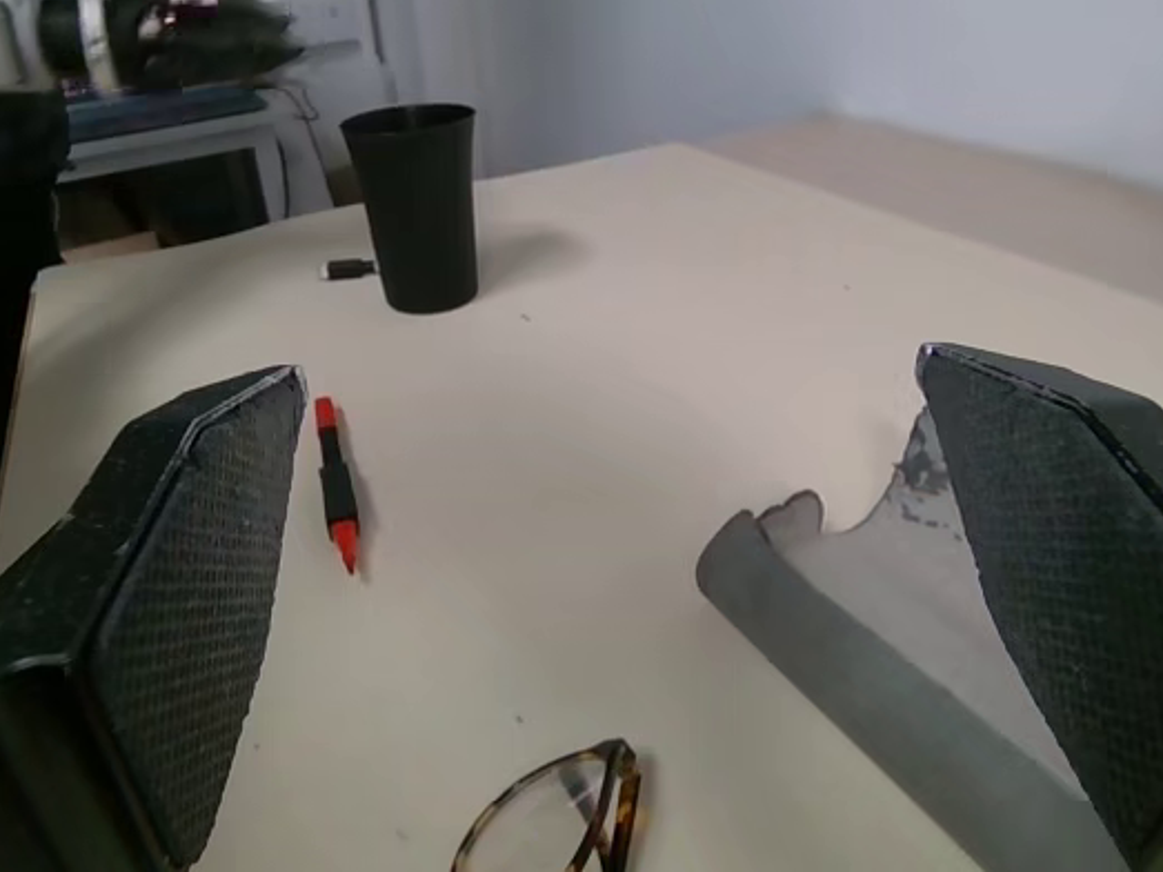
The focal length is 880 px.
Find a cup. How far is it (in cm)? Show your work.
Pixel: (441, 254)
Endpoints: (366, 210), (471, 208)
Size in the image = √((471 − 366)² + (210 − 208)²) = 105 px
Actual size ≈ 6.2 cm
Distance = focal length × actual size / size in the image = 880 × 6.2 / 105 = 52.0 cm
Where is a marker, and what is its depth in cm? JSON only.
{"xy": [343, 517], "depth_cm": 35.2}
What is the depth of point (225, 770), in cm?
7.5
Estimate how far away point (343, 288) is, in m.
0.599
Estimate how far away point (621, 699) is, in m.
0.272
